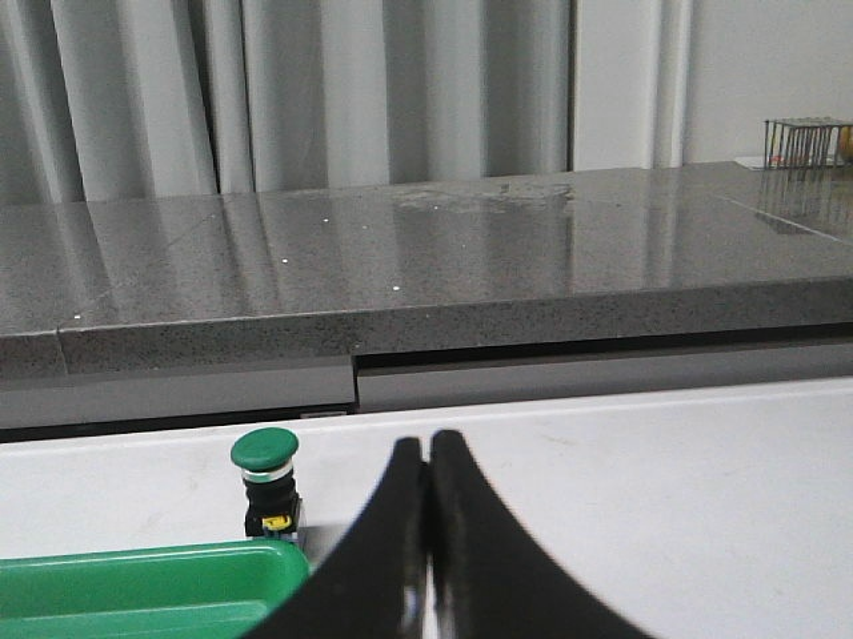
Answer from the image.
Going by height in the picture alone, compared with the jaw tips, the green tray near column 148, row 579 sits lower.
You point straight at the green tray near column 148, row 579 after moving 6.2 in to the left and 8.0 in down.
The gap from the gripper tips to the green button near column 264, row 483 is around 11.1 in.
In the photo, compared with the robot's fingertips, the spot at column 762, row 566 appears lower.
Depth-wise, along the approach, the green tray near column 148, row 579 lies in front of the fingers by 7.6 in.
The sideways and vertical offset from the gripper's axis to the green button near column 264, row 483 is 3.7 in to the left and 6.2 in down.
